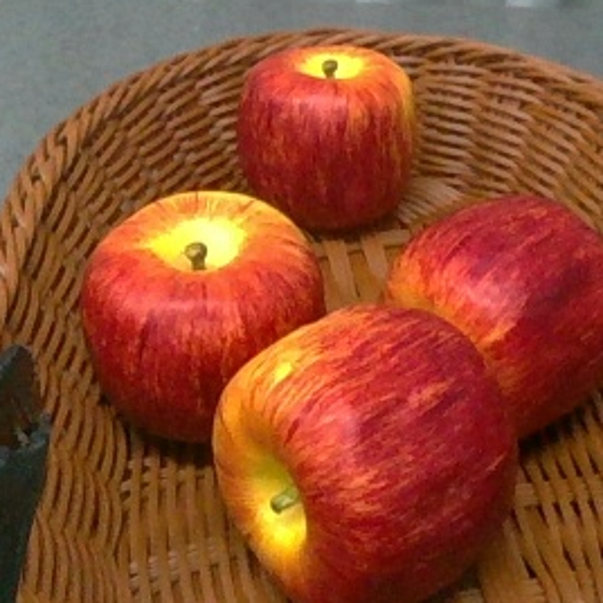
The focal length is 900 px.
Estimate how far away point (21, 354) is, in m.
0.097
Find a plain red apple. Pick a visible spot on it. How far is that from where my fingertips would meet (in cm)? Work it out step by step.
Where the fingertips would meet: at (398, 357), depth ≈ 10.2 cm
Plain red apple: at (367, 448), depth ≈ 19.2 cm
Forward = object depth − fingertip depth = 19.2 − 10.2 = 9.0 cm
Right of the fingertips ≈ 0.1 cm
Down from the fingertips ≈ 3.9 cm
Total distance = √(forward² + right² + down²) = √(9.0² + 0.1² + 3.9²) = 9.8 cm
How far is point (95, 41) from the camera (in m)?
0.569
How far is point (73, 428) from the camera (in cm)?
25.0
